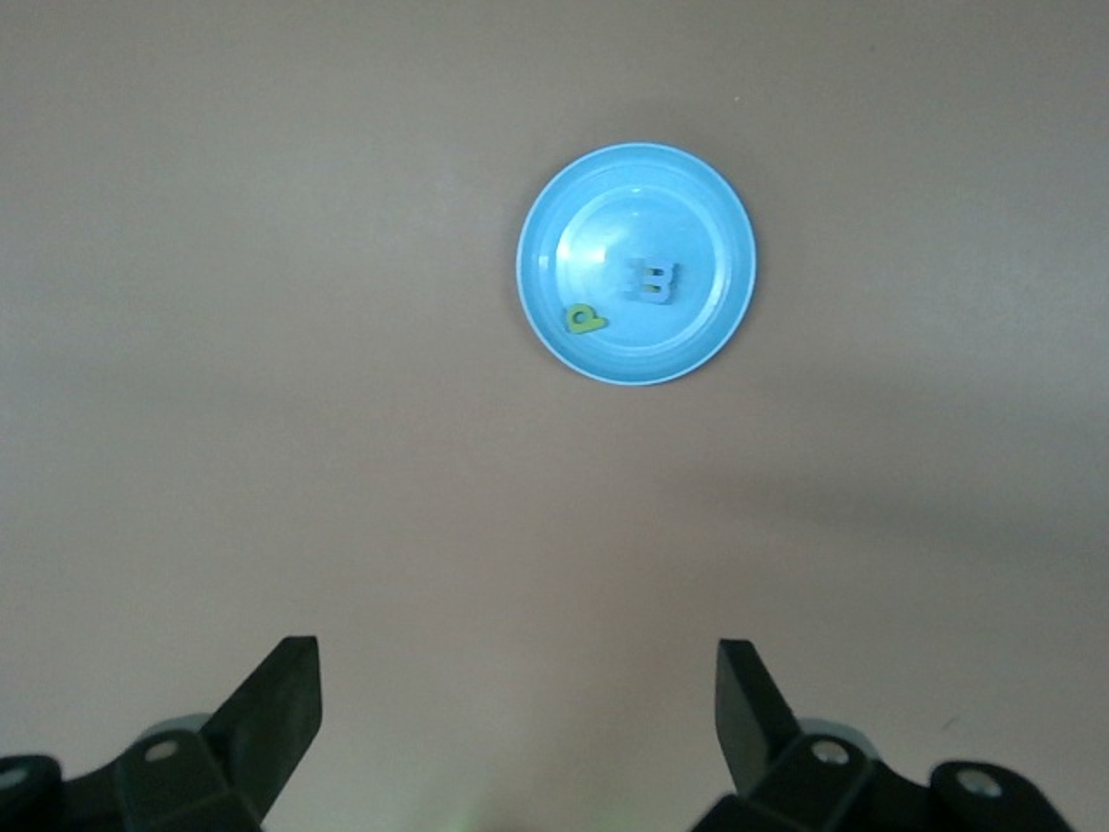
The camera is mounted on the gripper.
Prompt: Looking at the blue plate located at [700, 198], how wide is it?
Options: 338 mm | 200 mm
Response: 200 mm

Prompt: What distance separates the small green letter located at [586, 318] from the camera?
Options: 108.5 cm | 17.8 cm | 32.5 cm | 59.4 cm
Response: 59.4 cm

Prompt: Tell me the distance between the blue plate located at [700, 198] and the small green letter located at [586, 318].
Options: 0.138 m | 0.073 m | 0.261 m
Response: 0.138 m

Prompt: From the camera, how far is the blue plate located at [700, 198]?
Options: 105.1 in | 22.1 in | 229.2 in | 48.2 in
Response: 22.1 in

